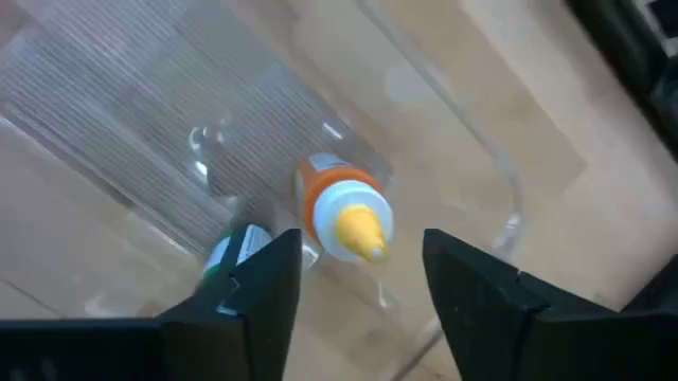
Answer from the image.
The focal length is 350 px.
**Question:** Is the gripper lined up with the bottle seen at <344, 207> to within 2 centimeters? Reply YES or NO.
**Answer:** YES

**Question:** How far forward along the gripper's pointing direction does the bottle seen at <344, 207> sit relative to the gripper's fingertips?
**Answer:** Around 3.3 centimeters

